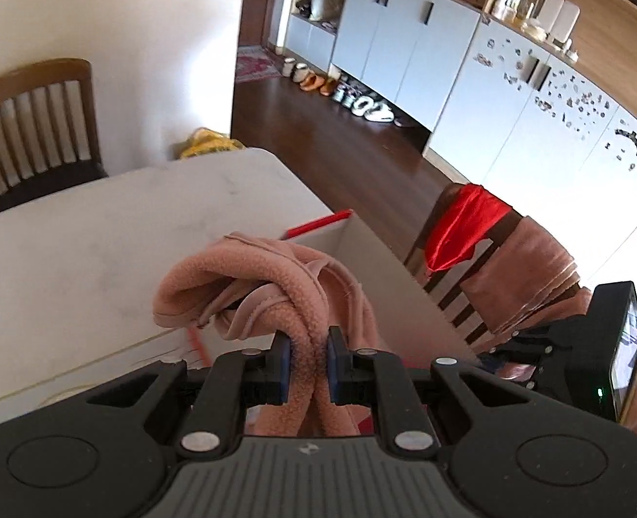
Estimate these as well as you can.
[request] So is the white table at pixel (69, 274) further from the camera than 20 in, would you say?
1. No 2. Yes
[reply] 1.
[request] Looking at this photo, is the pink fleece cloth at pixel (263, 284) farther from the camera than the red-and-white cardboard box at pixel (360, 240)?
1. Yes 2. No
[reply] 2.
[request] Pixel (569, 349) and pixel (566, 105): which is further from the camera?
1. pixel (566, 105) 2. pixel (569, 349)
[reply] 1.
[request] From where this photo was taken, how far away is pixel (516, 205)?
1. 70 in 2. 123 in
[reply] 1.
